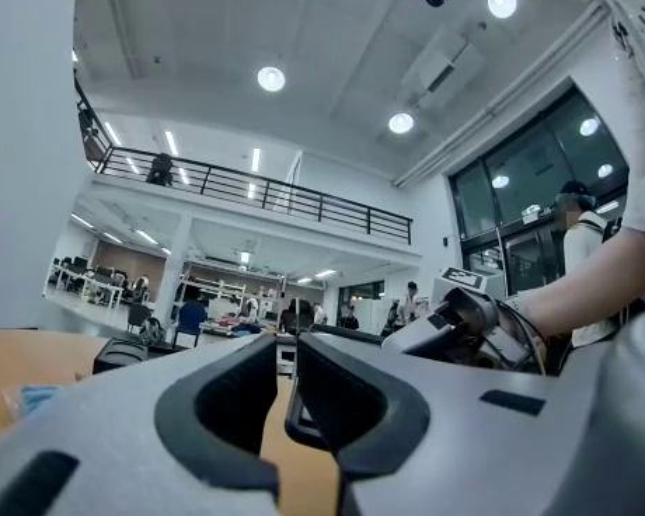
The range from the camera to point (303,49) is 3.27 metres.
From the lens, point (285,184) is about 4.67 metres away.
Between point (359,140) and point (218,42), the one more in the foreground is point (218,42).
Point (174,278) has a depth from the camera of 3.25 metres.
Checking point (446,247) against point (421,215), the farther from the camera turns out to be point (421,215).
